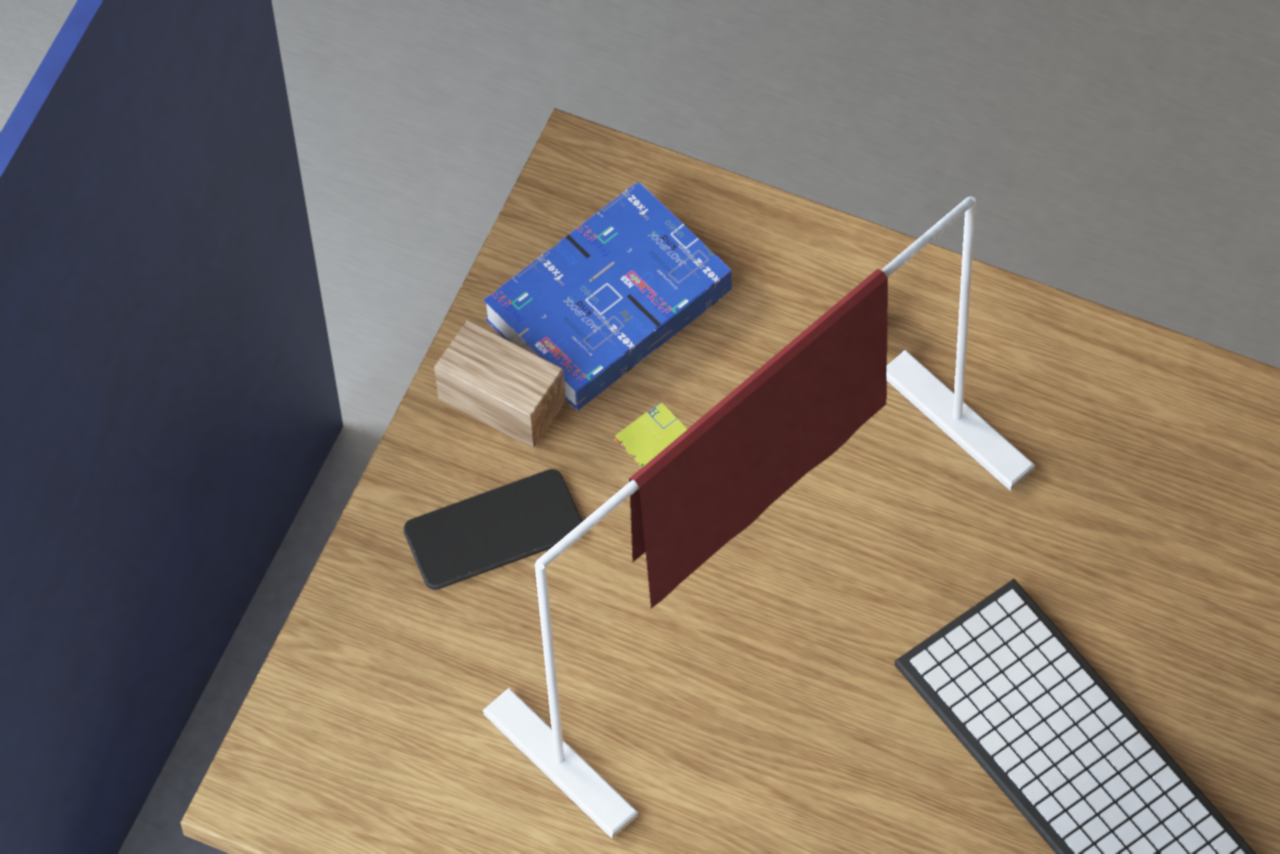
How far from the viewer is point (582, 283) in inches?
171.31

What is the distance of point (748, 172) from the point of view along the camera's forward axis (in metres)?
5.42

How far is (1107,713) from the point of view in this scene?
415.9 cm

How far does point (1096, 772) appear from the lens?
413.3cm

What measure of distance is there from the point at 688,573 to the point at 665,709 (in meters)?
0.18

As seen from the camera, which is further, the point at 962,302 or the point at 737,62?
the point at 737,62

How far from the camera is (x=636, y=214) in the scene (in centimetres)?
438.4

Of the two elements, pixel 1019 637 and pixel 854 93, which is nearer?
pixel 1019 637

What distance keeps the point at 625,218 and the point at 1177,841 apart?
75.7 cm

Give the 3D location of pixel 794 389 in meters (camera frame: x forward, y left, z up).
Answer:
(3.959, -0.124, 0.030)

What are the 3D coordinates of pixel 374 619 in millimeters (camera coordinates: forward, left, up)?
(4239, 229, -166)

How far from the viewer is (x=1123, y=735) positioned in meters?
4.15

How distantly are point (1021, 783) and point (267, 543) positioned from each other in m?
1.27

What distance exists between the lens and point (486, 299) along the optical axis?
171.11 inches

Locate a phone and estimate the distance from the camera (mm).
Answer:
(492,529), 4268 mm

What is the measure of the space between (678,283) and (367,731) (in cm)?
49.6

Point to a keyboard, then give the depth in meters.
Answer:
(1059, 736), 4.153 meters

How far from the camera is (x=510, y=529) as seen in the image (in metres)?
4.27
